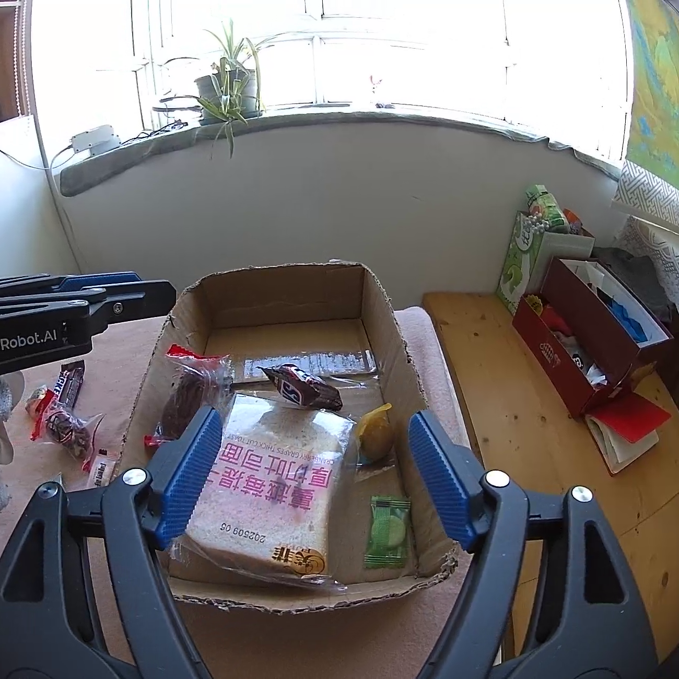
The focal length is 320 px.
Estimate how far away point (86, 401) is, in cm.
26.1
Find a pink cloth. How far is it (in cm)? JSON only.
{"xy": [113, 355], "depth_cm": 31.1}
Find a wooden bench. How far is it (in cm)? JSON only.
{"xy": [521, 418], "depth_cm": 48.5}
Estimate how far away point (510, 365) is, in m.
0.583
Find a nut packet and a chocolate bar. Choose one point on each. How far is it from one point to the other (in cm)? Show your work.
Nut packet: at (65, 425), depth ≈ 20.6 cm
Chocolate bar: at (306, 388), depth ≈ 19.0 cm
Gap across the image ≈ 21.3 cm
Depth gap = 20.6 - 19.0 = 1.6 cm
Distance = sqrt(gap across the image^2 + depth gap^2) = sqrt(21.3^2 + 1.6^2) = 21.4 cm
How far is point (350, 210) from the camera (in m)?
0.658
